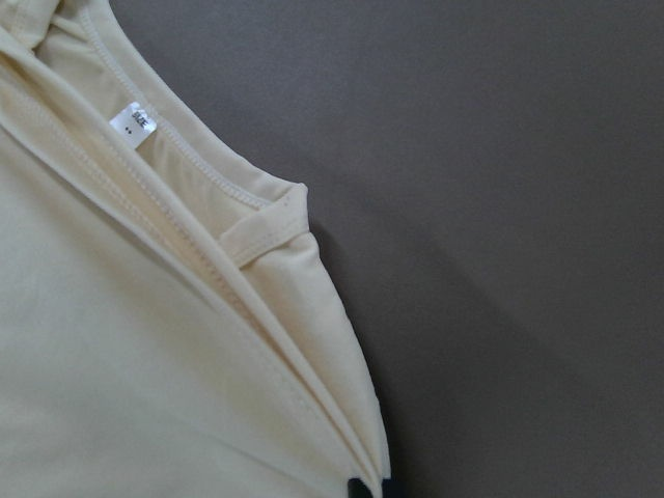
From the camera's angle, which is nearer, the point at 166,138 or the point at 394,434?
the point at 394,434

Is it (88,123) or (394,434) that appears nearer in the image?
(394,434)

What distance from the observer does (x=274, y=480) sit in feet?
0.63

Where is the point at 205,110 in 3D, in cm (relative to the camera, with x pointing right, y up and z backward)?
(-6.0, 6.4, -22.5)

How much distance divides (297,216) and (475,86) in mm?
96

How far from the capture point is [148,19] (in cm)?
23.5

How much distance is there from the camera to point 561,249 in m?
0.20

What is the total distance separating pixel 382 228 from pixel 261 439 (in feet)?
0.33

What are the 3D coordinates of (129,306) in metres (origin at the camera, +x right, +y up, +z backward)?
(-0.090, -0.026, -0.210)

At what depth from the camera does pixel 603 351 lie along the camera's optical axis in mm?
189

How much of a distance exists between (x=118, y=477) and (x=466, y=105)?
0.22 meters

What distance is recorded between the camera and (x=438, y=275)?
20.1 cm

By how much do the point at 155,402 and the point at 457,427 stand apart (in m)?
0.13

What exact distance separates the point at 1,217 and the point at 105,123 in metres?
0.07

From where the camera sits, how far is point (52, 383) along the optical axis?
0.695 ft

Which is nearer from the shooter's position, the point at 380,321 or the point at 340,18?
the point at 380,321

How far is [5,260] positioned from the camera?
8.65 inches

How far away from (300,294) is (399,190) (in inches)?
2.44

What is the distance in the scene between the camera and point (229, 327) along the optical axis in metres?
0.20

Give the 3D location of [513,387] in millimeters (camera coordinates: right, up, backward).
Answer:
(72, -56, -192)

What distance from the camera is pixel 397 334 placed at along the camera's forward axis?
0.656 ft
